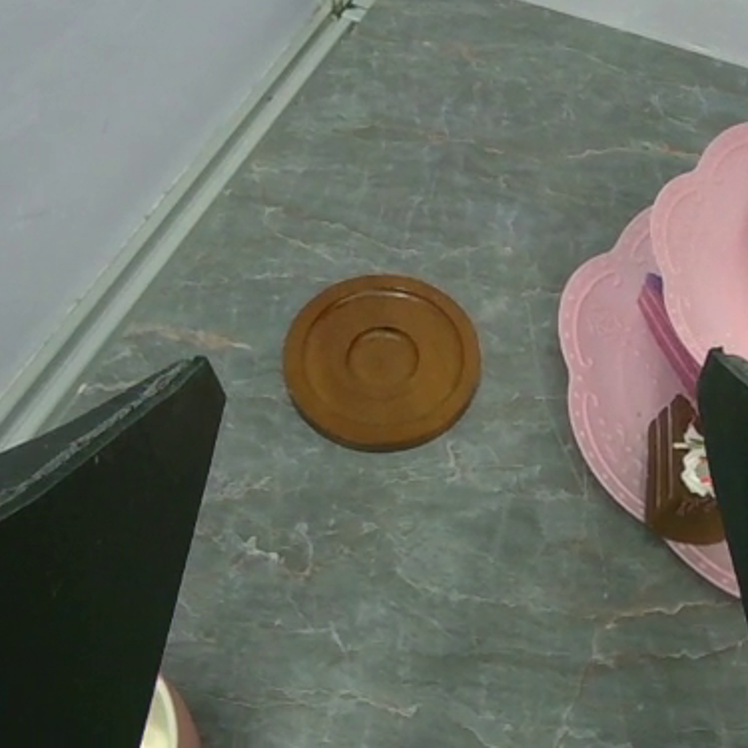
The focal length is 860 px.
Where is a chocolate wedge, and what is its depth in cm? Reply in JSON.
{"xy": [681, 513], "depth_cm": 40.8}
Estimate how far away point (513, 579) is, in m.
0.42
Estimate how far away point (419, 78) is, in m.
0.64
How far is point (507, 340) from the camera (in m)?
0.51
